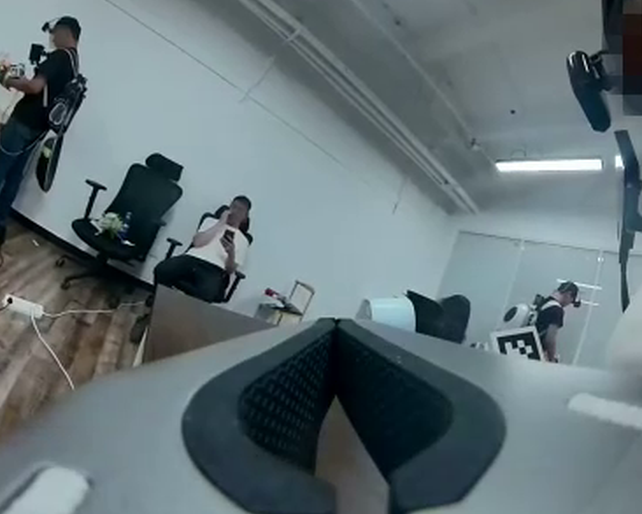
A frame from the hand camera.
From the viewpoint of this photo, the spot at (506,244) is 3.41 meters away.
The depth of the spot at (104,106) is 1.68 meters.
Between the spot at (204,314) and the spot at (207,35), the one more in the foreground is the spot at (204,314).
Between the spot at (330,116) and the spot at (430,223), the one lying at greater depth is the spot at (430,223).
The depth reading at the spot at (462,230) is 4.07 meters.
